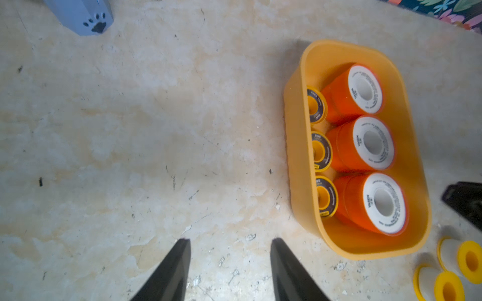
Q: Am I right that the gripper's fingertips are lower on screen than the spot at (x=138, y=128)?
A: yes
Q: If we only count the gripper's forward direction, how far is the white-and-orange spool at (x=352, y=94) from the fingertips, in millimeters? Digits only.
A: 173
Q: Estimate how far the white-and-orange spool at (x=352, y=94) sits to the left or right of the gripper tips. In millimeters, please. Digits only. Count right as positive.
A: 161
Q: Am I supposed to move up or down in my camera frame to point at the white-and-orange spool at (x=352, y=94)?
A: up
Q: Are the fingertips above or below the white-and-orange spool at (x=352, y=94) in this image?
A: below
